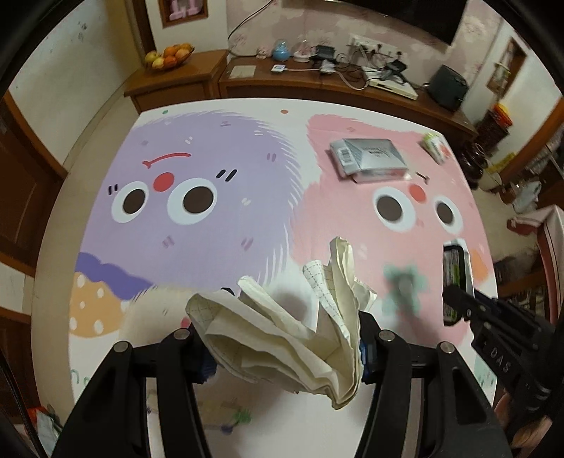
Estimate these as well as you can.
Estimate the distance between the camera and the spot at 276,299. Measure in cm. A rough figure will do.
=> 21
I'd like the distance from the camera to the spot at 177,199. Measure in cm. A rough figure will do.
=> 25
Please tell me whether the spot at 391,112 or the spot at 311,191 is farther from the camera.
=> spot at 391,112
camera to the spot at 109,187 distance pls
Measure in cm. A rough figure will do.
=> 25
